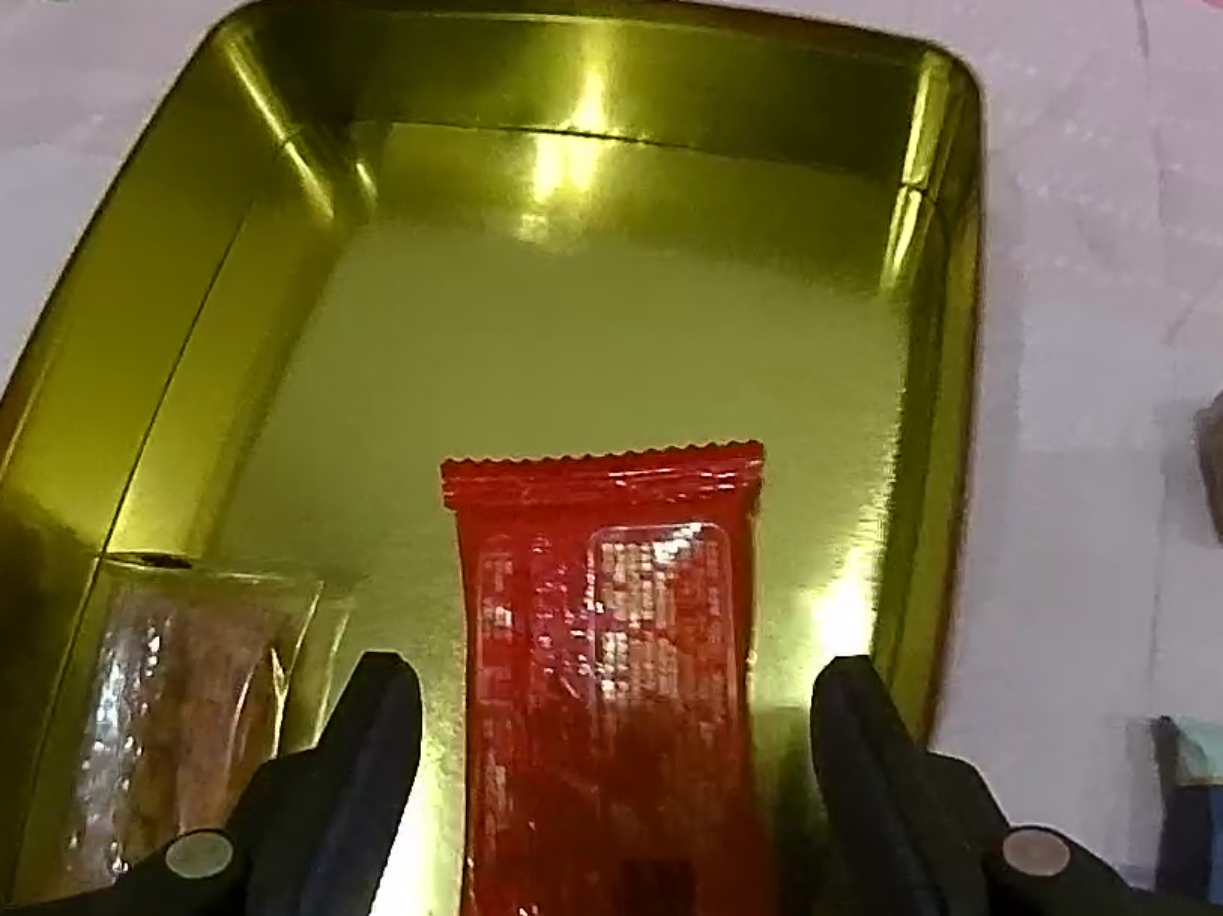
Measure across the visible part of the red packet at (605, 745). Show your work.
Physical span ≈ 5.1 cm
Edges: (465, 752), (752, 739)
Span in pixels = sqrt((752 - 465)^2 + (752 - 739)^2) = 287 px
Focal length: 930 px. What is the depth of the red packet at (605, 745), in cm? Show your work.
Distance = focal length * physical span / span in pixels = 930 * 5.1 / 287 = 16.5 cm
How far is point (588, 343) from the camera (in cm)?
20.3
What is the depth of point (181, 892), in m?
0.069
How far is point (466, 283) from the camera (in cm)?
21.3
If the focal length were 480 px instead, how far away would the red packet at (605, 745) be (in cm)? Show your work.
Distance = focal length * physical span / span in pixels = 480 * 5.1 / 287 = 8.5 cm
